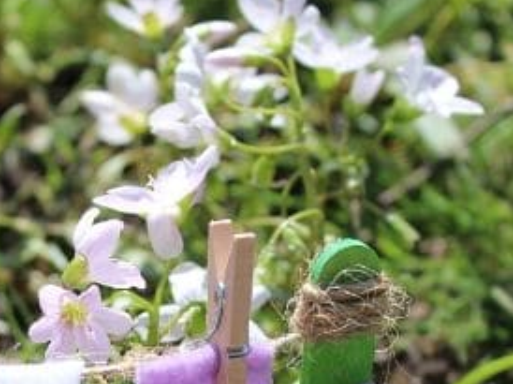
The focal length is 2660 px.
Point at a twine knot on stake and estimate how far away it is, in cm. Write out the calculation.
Position in the image: (349, 310)
Opposite edges: (287, 315), (409, 304)
Size in the image = sqrt((409 - 287)^2 + (315 - 304)^2) = 122 px
Physical size: about 1.6 cm
Depth = focal length * physical size / size in the image = 2660 * 1.6 / 122 = 34.9 cm
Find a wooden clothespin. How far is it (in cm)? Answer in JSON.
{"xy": [231, 313], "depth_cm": 33.2}
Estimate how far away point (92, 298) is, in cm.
35.3
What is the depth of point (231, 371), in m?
0.337
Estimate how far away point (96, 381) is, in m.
0.340
